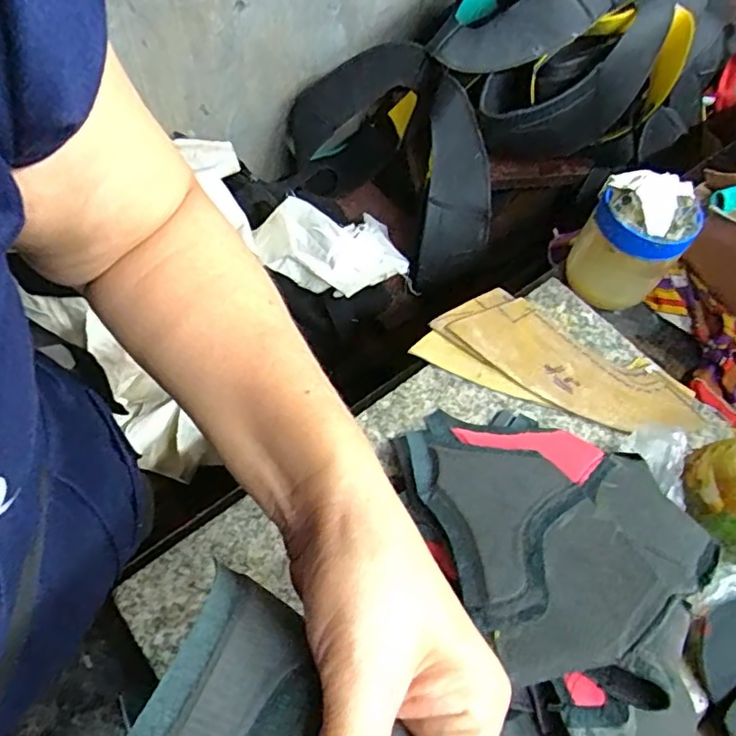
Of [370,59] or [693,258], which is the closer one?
[693,258]

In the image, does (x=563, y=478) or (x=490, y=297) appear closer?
(x=563, y=478)

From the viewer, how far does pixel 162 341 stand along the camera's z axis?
0.28 m

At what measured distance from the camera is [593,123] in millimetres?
701

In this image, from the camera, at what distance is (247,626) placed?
0.678ft

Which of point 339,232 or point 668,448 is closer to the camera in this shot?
point 668,448

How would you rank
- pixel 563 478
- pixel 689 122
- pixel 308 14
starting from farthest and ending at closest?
pixel 689 122 > pixel 308 14 > pixel 563 478

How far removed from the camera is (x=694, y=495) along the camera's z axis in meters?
0.36

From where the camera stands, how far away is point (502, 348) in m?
0.46

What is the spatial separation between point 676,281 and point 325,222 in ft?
1.26

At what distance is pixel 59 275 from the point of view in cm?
28.7

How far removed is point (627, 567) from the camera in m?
0.29

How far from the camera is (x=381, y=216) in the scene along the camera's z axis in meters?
0.86

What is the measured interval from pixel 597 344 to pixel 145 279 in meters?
0.34

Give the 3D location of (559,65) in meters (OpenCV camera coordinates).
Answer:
(0.229, -0.362, 0.708)

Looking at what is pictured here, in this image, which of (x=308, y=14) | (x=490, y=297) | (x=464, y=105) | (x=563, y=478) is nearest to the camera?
(x=563, y=478)

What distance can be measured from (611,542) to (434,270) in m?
0.52

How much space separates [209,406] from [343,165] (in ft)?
2.46

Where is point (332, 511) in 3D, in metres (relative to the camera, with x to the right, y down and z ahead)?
(-0.013, 0.053, 0.217)

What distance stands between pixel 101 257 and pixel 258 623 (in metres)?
0.18

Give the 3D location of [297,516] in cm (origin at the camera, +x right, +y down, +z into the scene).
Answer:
(-2.8, 5.9, 23.4)

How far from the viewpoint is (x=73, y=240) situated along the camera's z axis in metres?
0.25

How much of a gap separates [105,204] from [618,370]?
0.38m
